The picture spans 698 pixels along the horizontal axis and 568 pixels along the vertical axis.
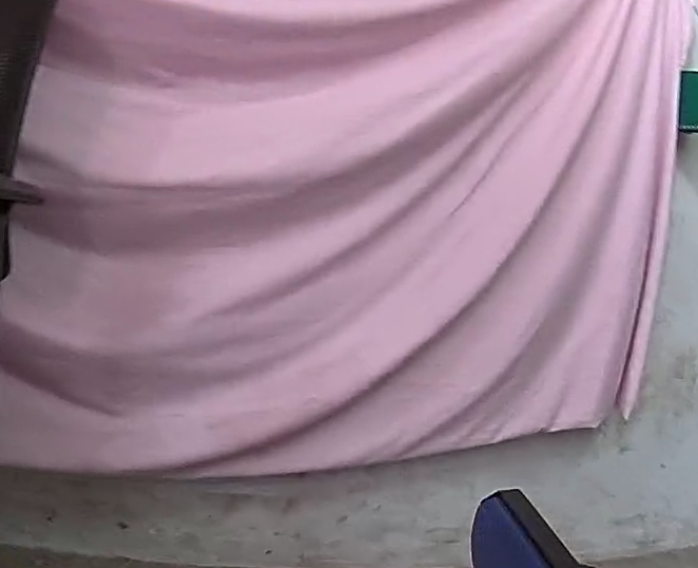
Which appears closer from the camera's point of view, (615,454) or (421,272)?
(421,272)

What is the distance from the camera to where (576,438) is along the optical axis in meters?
1.37

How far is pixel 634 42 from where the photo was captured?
3.880 ft

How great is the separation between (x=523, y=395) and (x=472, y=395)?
13.0cm

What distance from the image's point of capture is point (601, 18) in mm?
1167

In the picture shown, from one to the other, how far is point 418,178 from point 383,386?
0.36 meters

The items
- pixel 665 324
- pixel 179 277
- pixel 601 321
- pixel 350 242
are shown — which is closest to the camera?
pixel 179 277

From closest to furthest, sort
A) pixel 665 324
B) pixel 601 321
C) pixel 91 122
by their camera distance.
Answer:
pixel 91 122 < pixel 601 321 < pixel 665 324

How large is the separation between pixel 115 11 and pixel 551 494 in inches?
51.25

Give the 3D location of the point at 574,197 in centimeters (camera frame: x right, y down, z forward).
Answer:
(43.3, -16.1, 117.2)

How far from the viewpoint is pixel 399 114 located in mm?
1052

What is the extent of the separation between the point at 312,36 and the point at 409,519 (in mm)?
933

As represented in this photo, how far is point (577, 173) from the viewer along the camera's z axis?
1170 millimetres

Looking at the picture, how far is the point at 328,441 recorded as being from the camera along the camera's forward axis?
43.56 inches

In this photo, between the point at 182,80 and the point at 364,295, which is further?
the point at 364,295

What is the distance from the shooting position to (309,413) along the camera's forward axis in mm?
1063

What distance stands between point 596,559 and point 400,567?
0.57 meters

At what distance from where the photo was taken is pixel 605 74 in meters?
1.17

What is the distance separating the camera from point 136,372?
0.97 metres

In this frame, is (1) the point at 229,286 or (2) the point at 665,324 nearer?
(1) the point at 229,286

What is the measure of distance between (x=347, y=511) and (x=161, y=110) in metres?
0.81

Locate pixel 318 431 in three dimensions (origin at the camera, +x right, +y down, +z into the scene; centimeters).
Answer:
(-4.7, 25.1, 109.4)

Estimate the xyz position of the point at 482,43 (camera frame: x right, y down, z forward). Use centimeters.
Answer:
(25.6, -42.4, 109.7)
